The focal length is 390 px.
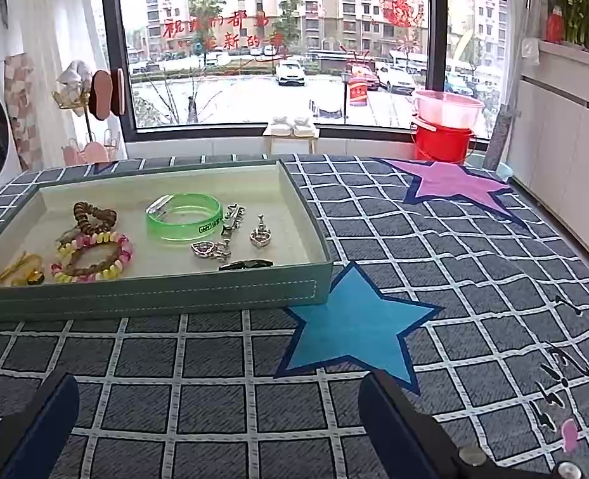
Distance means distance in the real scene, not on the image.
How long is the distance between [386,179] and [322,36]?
1.747m

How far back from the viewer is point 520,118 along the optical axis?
1855 mm

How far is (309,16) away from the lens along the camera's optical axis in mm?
1854

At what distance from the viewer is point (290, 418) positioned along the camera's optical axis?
0.196 meters

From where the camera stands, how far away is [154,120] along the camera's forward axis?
2073 mm

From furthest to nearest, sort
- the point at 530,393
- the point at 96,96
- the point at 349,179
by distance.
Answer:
the point at 96,96 > the point at 349,179 > the point at 530,393

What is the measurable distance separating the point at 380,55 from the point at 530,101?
87.1cm

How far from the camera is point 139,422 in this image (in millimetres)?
182

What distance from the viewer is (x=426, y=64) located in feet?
6.517

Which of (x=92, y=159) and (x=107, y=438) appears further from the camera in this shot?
(x=92, y=159)

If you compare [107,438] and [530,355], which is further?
[530,355]

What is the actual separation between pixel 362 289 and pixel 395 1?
2087mm

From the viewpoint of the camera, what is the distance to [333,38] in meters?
1.919

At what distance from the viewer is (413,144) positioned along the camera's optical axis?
2.123 metres

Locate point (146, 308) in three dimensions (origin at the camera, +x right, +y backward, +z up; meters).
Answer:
(-0.102, -0.252, -0.048)

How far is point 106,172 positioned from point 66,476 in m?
0.446

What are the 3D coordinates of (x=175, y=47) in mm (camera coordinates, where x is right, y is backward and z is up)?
(-600, -1879, 1067)

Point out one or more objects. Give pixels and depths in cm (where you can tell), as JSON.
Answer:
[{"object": "pastel bead bracelet", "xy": [92, 255]}, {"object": "shallow green tray", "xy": [139, 295], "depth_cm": 24.5}, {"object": "brown bead bracelet", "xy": [94, 217]}, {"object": "green bangle", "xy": [184, 217]}]
